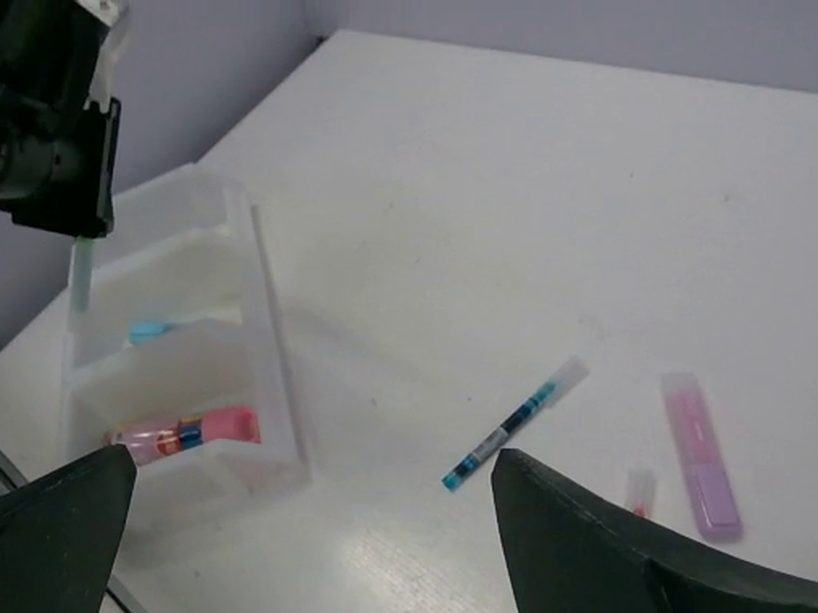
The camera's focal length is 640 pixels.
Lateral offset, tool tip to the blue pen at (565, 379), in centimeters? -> right by 18
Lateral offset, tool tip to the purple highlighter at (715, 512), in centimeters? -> right by 24
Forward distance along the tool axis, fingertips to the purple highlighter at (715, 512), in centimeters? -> 11
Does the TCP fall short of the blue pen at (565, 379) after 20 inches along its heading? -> no
